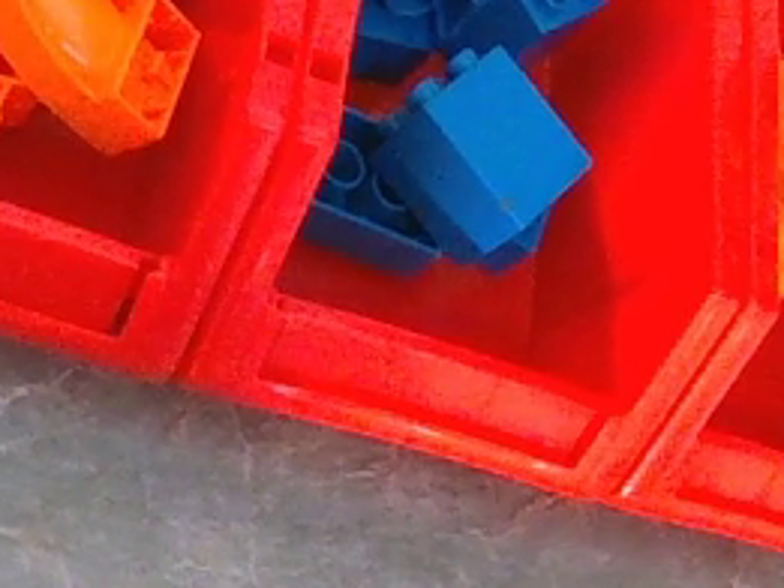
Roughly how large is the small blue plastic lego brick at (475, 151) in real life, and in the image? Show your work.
True size ≈ 4.4 cm
Edges: (420, 86), (537, 223)
Size in pixels = sqrt((537 - 420)^2 + (223 - 86)^2) = 180 px
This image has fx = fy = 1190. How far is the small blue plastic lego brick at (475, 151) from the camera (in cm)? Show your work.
Distance = focal length * true size / size in pixels = 1190 * 4.4 / 180 = 29.1 cm
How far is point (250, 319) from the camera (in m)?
0.258
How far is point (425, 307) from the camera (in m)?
0.333
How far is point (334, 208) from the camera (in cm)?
29.8
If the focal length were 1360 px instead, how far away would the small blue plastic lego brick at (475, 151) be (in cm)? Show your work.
Distance = focal length * true size / size in pixels = 1360 * 4.4 / 180 = 33.2 cm
